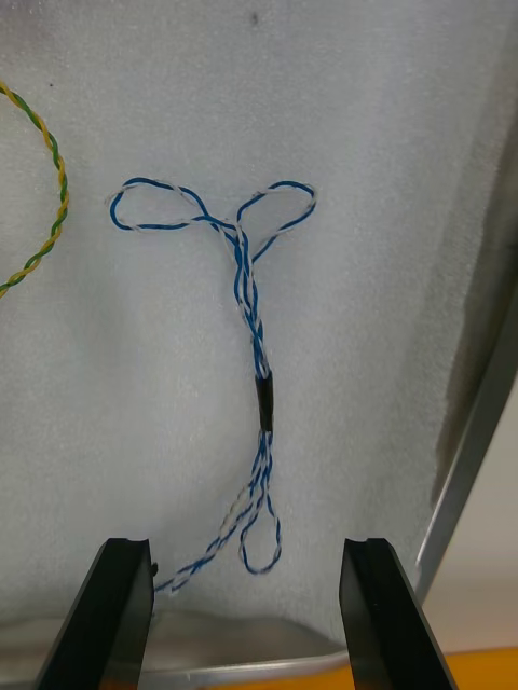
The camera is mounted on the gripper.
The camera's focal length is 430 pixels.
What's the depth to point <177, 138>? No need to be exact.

11 cm

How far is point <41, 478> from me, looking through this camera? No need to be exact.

15 cm

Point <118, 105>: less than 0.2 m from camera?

yes

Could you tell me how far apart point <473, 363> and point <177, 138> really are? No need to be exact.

13 cm

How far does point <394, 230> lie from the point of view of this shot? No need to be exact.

13 cm

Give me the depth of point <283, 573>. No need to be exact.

19 cm

